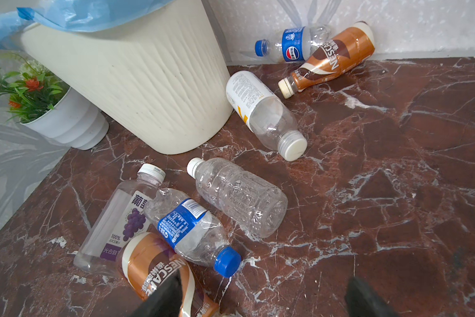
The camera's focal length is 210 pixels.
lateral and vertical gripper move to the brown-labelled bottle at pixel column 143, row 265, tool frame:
left 0.136 m; down 0.125 m
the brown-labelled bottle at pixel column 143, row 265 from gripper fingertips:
0.217 m
